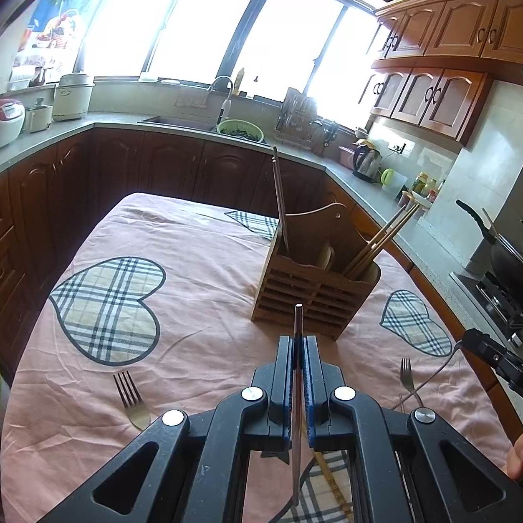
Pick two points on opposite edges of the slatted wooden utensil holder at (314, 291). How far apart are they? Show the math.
Physical size ≈ 15.6 cm
Edge pixels: (267, 255), (378, 280)
Size in pixels = √((378 − 267)² + (280 − 255)²) = 114 px
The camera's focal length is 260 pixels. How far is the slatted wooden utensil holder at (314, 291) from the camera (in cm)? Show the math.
Distance = focal length × physical size / size in pixels = 260 × 15.6 / 114 = 35.6 cm
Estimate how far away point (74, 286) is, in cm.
28.2
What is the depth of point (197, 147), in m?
1.254
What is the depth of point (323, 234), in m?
0.373
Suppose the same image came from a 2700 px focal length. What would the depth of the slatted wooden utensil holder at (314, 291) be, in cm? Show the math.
Distance = focal length × physical size / size in pixels = 2700 × 15.6 / 114 = 369.5 cm
